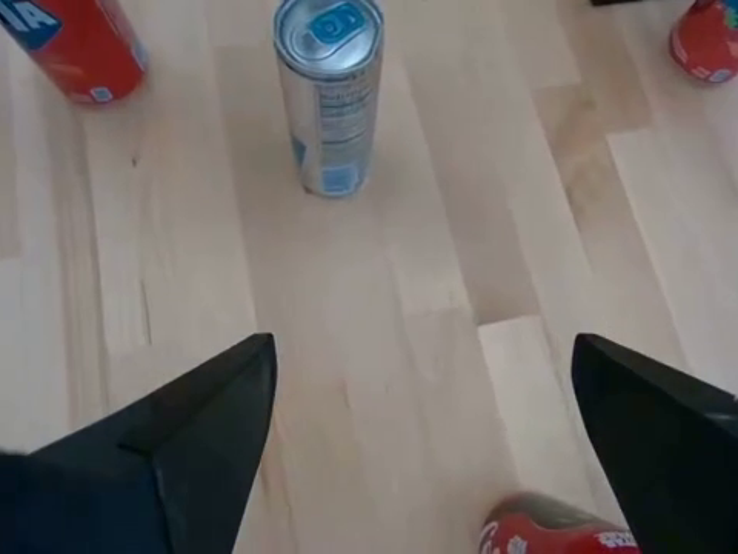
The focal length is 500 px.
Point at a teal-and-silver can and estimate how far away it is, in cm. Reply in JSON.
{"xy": [328, 30], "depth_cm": 22.9}
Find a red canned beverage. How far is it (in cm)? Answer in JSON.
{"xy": [74, 33], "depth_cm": 28.5}
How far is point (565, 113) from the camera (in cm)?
38.8
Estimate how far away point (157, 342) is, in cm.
31.6
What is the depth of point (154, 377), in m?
0.31
